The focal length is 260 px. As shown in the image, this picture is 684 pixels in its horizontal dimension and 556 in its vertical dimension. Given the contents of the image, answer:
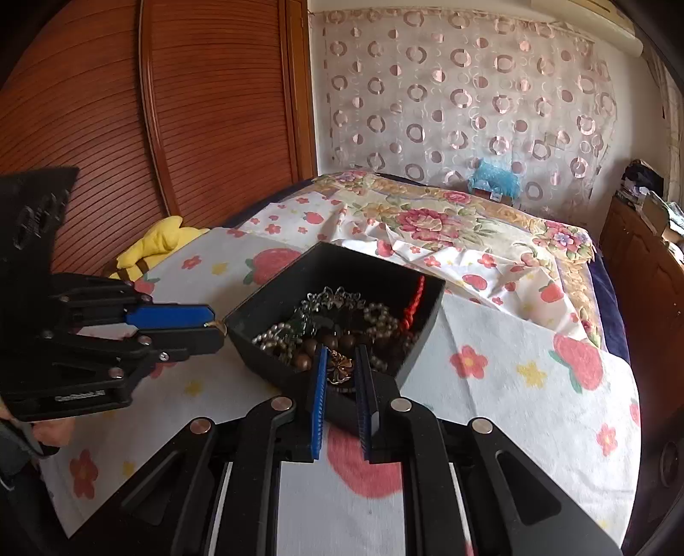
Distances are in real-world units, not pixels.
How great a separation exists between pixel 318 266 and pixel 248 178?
38.41 inches

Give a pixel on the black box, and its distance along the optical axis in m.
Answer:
[272, 299], 0.221 m

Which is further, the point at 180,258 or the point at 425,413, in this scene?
the point at 180,258

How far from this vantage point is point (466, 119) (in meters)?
1.407

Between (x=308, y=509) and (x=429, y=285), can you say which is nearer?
(x=308, y=509)

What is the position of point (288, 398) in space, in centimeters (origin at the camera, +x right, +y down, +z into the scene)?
(-1.7, 3.7, 8.2)

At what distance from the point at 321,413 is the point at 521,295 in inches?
28.38

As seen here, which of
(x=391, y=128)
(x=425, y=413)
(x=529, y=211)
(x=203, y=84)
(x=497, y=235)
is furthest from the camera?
(x=391, y=128)

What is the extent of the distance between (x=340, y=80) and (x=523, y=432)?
230.6 centimetres

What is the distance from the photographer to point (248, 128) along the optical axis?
915 mm

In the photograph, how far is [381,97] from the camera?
1587 mm

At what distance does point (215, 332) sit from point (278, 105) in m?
1.252

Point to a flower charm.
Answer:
(340, 369)

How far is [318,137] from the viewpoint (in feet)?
6.733

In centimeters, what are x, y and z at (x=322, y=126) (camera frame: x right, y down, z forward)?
(-15.7, -139.1, 196.3)

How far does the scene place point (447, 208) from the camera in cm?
107.5

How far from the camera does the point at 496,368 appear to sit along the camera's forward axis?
19.5cm

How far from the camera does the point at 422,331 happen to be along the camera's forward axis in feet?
0.540

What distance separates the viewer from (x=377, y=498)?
0.422ft
